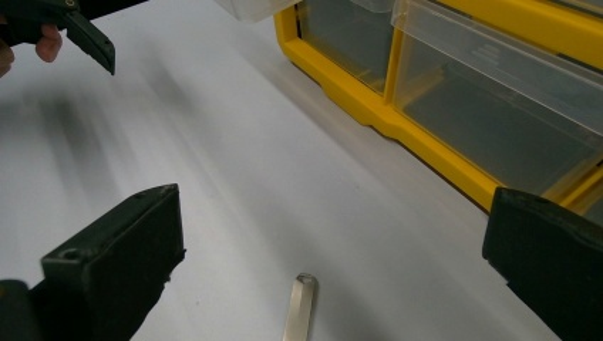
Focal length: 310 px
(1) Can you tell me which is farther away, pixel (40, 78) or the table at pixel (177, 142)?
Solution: pixel (40, 78)
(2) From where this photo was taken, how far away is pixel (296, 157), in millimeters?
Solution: around 241 millimeters
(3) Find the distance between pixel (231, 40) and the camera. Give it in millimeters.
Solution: around 353 millimeters
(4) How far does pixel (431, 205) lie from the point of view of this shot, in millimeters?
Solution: around 205 millimeters
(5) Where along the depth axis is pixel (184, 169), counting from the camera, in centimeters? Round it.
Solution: around 24 centimeters
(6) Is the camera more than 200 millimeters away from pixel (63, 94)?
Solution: yes
